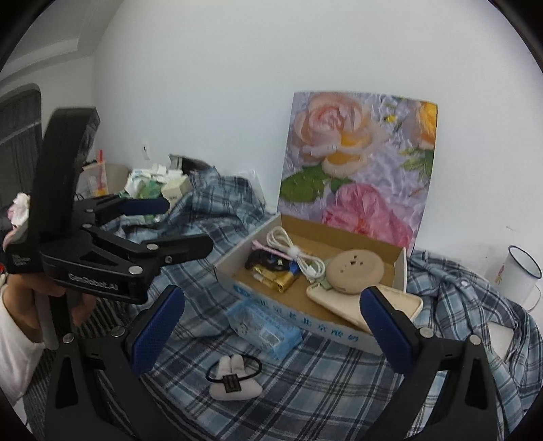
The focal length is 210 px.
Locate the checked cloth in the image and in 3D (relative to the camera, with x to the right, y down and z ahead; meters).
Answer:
(332, 390), at (0.061, 0.162, 0.153)

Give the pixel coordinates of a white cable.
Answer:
(295, 252)

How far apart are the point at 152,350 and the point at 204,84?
692 mm

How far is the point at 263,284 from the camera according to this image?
291 millimetres

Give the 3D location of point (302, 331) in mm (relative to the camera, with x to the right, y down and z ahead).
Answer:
(37, 124, 223)

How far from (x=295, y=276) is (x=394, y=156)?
0.846 feet

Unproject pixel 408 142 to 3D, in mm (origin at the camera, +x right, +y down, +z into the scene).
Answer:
(230, -141, 275)

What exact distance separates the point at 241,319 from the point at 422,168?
0.350 metres

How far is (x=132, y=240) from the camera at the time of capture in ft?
1.143

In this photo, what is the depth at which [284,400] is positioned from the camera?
147 millimetres

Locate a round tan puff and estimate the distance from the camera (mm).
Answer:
(354, 271), 251 mm

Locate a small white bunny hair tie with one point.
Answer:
(234,376)

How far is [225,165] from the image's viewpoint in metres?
0.597

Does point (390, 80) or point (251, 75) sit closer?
point (390, 80)

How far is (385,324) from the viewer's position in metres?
0.077

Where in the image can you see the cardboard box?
[305,312]

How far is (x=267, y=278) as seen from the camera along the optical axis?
0.928 feet

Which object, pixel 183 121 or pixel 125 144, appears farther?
pixel 125 144

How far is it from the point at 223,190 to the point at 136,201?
0.292m

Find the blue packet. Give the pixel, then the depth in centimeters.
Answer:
(265,327), 19.9 centimeters

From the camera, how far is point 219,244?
374 millimetres

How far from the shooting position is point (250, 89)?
17.57 inches

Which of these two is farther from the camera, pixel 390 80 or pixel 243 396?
pixel 390 80
